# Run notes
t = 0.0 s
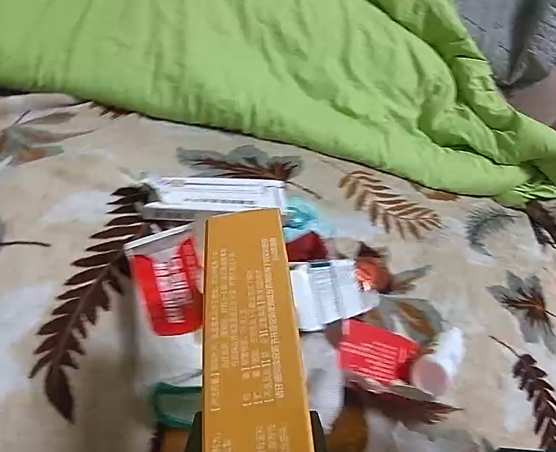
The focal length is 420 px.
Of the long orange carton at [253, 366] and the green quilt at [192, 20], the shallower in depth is the long orange carton.
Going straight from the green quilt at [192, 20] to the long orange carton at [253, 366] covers 0.523 m.
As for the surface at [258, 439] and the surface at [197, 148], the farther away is the surface at [197, 148].
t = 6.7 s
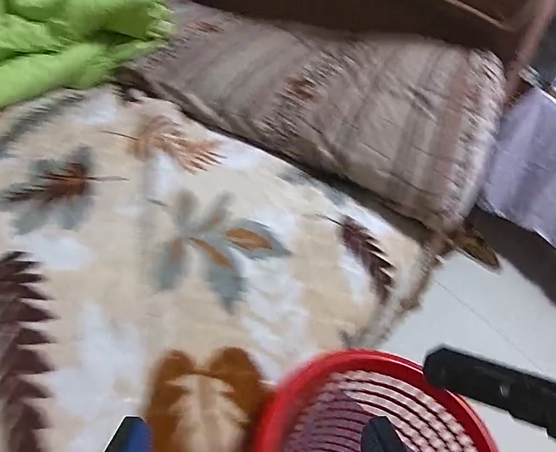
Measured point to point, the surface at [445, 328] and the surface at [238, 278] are 0.999 m apart.
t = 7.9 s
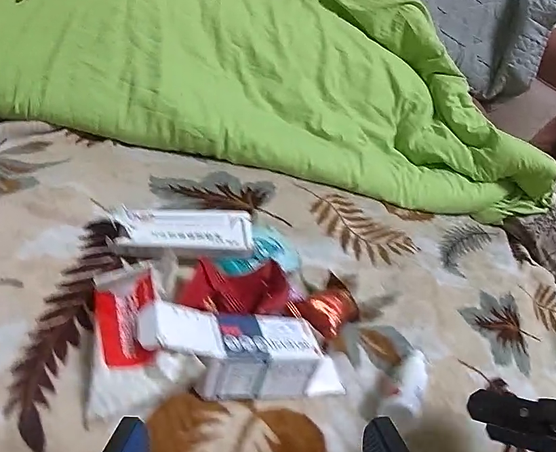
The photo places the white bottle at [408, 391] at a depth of 0.269 m.
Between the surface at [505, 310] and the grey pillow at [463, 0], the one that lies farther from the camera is the grey pillow at [463, 0].
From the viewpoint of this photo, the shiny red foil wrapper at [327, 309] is 0.317 m away.
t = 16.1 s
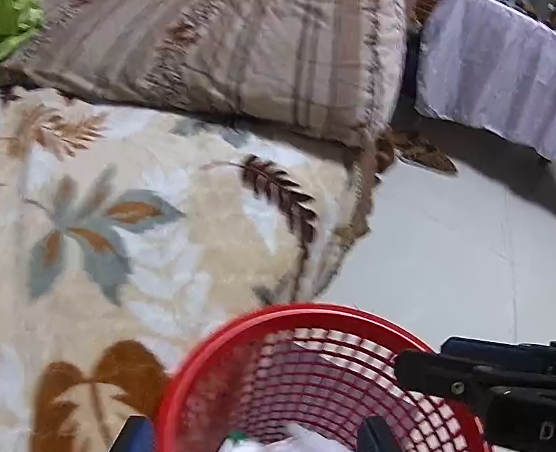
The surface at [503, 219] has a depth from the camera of 1.455 m.
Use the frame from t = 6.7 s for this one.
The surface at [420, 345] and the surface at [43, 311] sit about 1.002 m from each other.
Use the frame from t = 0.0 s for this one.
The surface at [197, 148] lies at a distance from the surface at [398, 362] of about 0.318 m.
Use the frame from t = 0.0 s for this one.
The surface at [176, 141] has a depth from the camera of 0.460 m.
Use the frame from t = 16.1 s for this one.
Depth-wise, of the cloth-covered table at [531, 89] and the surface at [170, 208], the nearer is the surface at [170, 208].
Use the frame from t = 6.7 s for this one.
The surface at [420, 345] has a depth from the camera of 1.047 m.
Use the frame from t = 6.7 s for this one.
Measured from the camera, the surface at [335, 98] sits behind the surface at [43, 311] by 0.338 m.
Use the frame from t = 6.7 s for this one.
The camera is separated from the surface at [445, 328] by 1.151 m.
